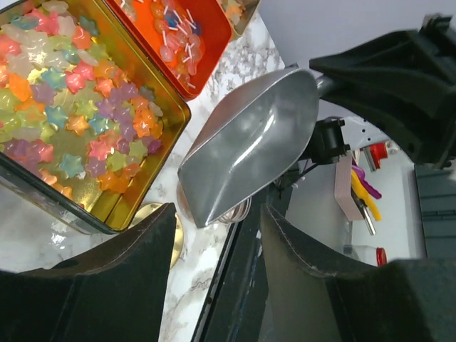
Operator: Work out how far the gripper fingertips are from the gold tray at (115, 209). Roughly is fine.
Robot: 0.17 m.
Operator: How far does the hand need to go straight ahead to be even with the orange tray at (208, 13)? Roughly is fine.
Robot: 0.38 m.
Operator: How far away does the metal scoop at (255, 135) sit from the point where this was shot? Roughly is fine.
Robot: 0.22 m.
